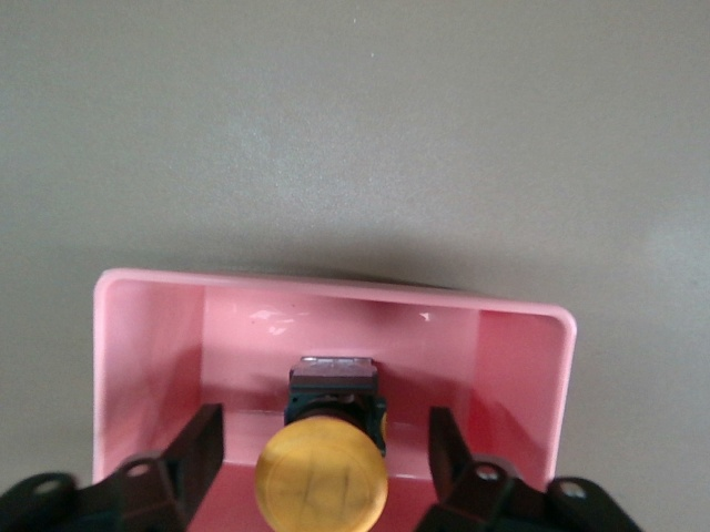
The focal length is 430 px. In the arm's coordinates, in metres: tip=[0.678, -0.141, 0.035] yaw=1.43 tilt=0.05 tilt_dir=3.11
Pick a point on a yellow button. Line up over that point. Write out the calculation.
Yellow button: at (322, 479)
Where the gripper would land: (329, 423)
Error right in the image ≈ 0.001 m
Error up in the image ≈ 0.003 m
Image right, in the arm's axes = (cos(yaw), sin(yaw)) = (cos(1.43), sin(1.43)) = (0.140, 0.990)
Image up, in the arm's axes = (-sin(yaw), cos(yaw)) = (-0.990, 0.140)
Move = error right × image right + error up × image up = 0.001 × (0.140, 0.990) + 0.003 × (-0.990, 0.140) = (-0.003, 0.001) m
Goal = tip + move = (0.678, -0.141) + (-0.003, 0.001) = (0.675, -0.140) m
Length of the move = √((-0.003)² + 0.001²) = 0.003 m
Already lined up (within 0.02 m)? 0.003 < 0.02, so yes
